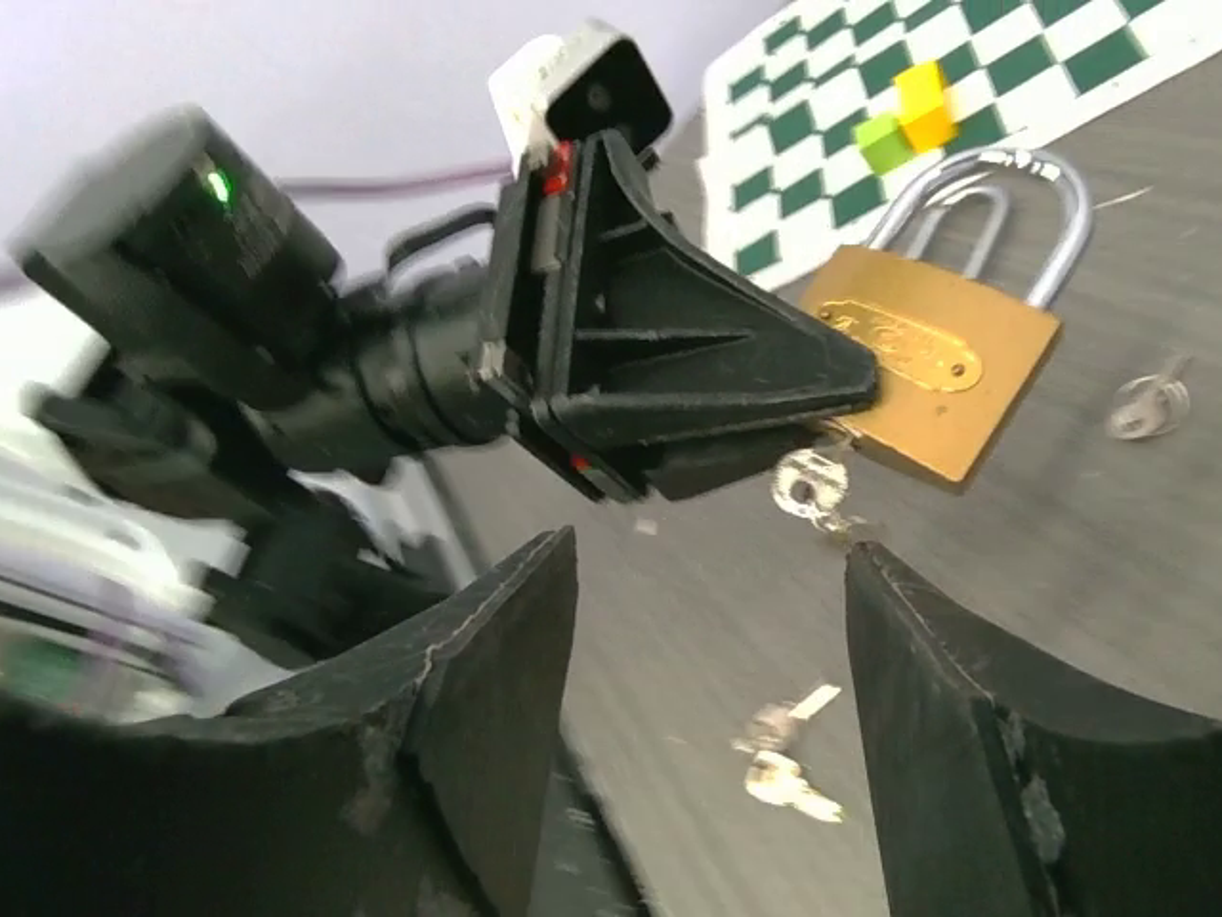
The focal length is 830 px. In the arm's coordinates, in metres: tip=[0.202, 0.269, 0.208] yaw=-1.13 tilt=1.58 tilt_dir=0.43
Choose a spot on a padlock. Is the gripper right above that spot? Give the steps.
Padlock: at (959, 339)
Going straight down, the gripper lands at: (1040, 827)
Gap right in the picture ≈ 0.045 m, ignoring height (the point only appears left of the landing spot because of the viewpoint)
Gap up in the picture ≈ 0.072 m
Picture right, in the arm's axes = (cos(yaw), sin(yaw)) = (cos(-1.13), sin(-1.13)) = (0.427, -0.904)
Picture up, in the arm's axes = (-sin(yaw), cos(yaw)) = (0.904, 0.427)
Move = gap right · picture right + gap up · picture up = 0.045 · (0.427, -0.904) + 0.072 · (0.904, 0.427) = (0.084, -0.010) m
Target = tip + move = (0.202, 0.269) + (0.084, -0.010) = (0.286, 0.259) m
Length of the move = √(0.084² + (-0.010)²) = 0.085 m
Lined up (within 0.02 m)? 0.085 ≥ 0.02, so no
